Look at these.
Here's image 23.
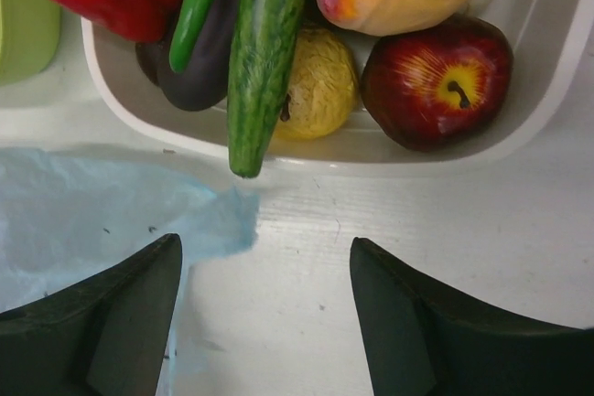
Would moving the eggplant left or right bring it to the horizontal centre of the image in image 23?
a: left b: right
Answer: b: right
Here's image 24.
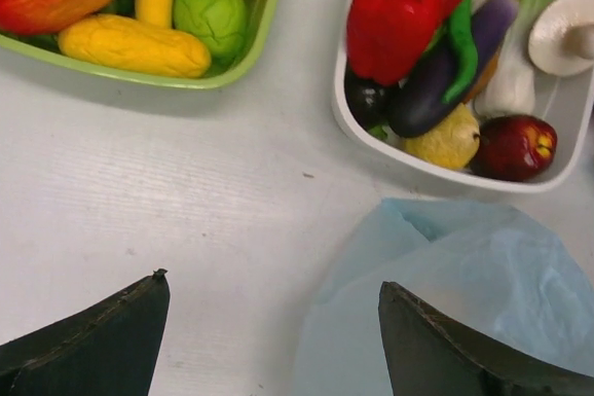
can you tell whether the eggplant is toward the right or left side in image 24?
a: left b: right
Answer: b: right
